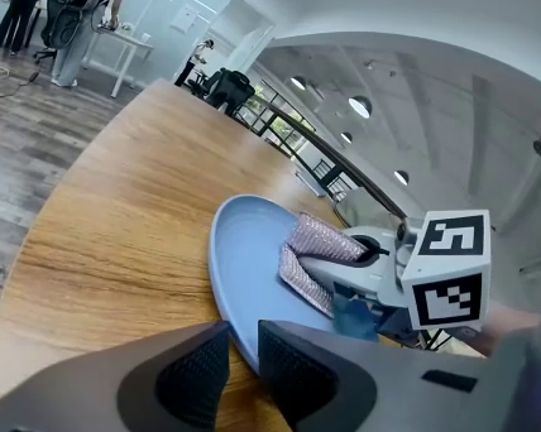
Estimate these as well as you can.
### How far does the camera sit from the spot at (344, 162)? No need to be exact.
1.23 meters.

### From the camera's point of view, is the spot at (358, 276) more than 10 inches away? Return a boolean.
False

